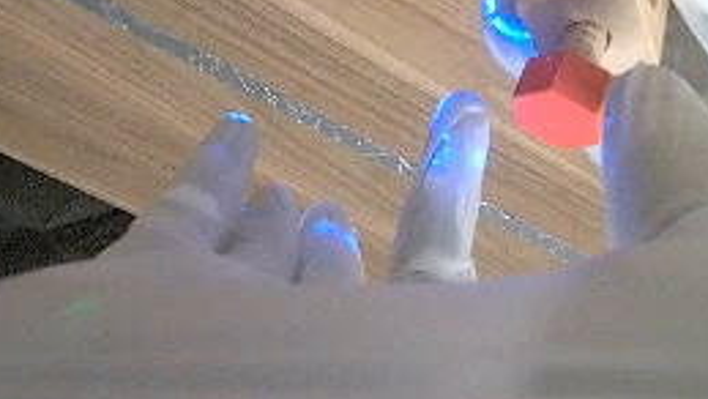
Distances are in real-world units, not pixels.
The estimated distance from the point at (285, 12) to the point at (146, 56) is 12.1 cm.
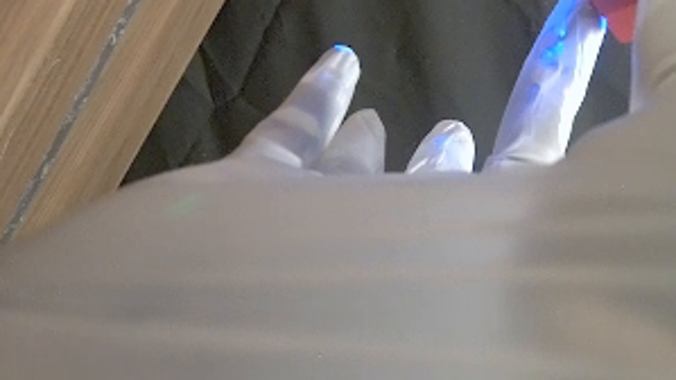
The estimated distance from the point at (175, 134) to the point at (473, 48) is 37.9 cm.
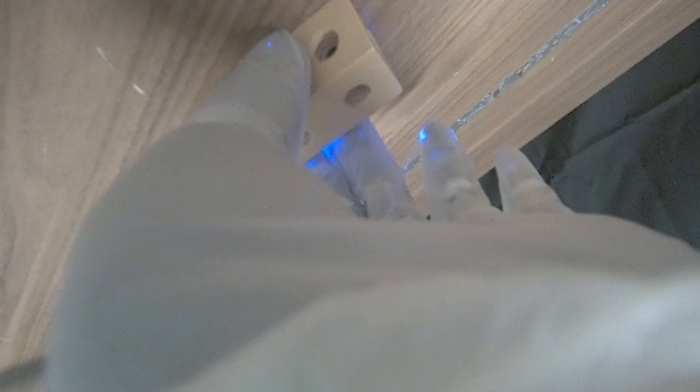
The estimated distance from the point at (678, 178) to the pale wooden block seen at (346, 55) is 50.2 cm.
